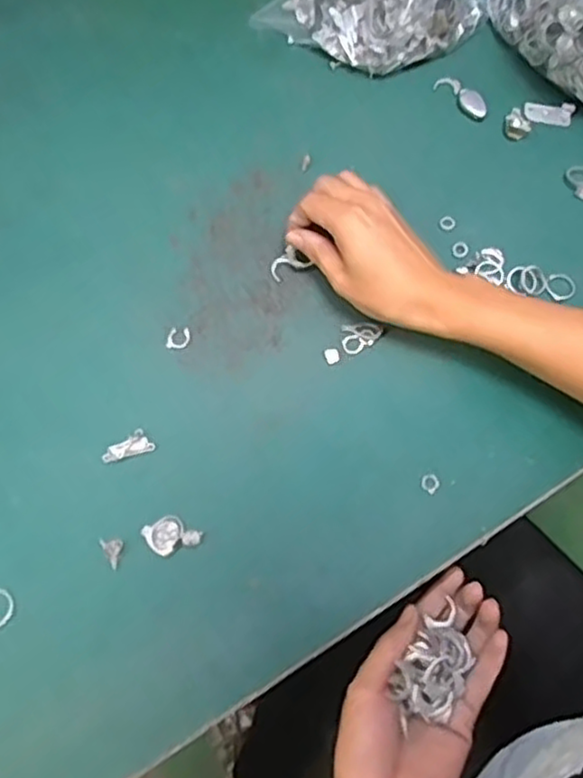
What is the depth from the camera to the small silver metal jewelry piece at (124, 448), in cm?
42.0
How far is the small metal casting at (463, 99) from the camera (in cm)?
57.4
